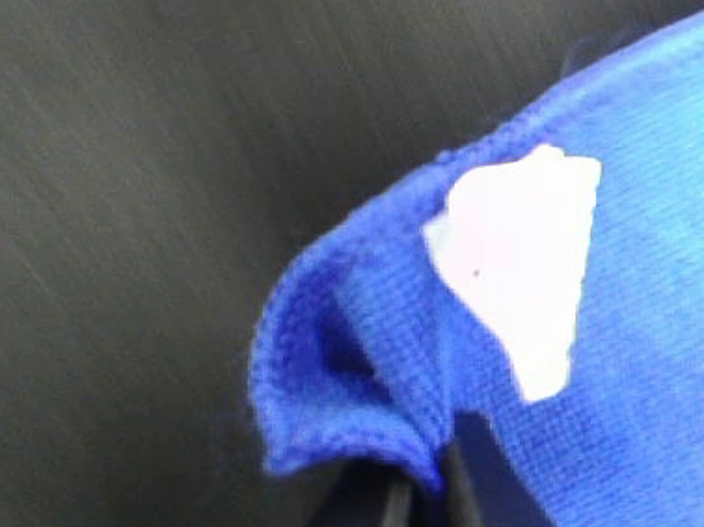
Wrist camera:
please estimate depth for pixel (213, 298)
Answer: 19.4 cm
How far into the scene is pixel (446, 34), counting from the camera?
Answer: 20.3 cm
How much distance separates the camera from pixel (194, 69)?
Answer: 20.1 cm
